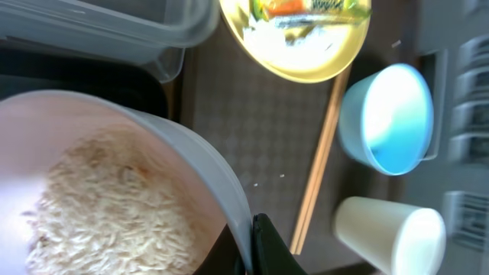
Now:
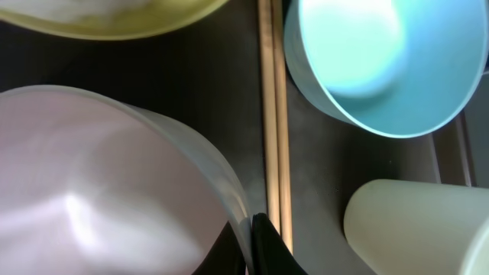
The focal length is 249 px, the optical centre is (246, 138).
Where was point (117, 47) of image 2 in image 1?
[266, 77]
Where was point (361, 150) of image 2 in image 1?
[353, 179]
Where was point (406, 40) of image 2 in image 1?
[390, 129]
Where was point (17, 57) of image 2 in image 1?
[223, 62]
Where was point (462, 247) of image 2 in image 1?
[403, 224]
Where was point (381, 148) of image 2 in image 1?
[362, 182]
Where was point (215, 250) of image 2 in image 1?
on the gripper
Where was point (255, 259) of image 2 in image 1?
on the gripper
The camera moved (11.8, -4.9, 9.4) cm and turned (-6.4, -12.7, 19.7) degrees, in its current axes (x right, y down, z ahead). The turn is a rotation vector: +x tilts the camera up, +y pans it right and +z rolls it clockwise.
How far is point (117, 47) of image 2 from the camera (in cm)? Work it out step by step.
In image 1: (266, 77)
Lens distortion: small
With the camera's turn undone = (266, 77) rotated by (6.4, 12.7, -19.7) degrees = (295, 31)
Disparity in x = 295 − 117 = 178 px
Pixels from centre = 295 − 246 = 49 px
Depth = (focal length × move right − pixels from centre × move ahead) ÷ disparity = (249 × 11.8 − 49 × 9.4) ÷ 178 = (2938.2 − 460.6) ÷ 178 = 2477.6 ÷ 178 = 13.9 cm
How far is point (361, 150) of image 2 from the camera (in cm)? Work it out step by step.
In image 1: (353, 179)
Lens distortion: small
With the camera's turn undone = (353, 179) rotated by (6.4, 12.7, -19.7) degrees = (429, 101)
Disparity in x = 429 − 361 = 68 px
Pixels from centre = 429 − 246 = 183 px
Depth = (focal length × move right − pixels from centre × move ahead) ÷ disparity = (249 × 11.8 − 183 × 9.4) ÷ 68 = (2938.2 − 1720.2) ÷ 68 = 1218 ÷ 68 = 17.9 cm
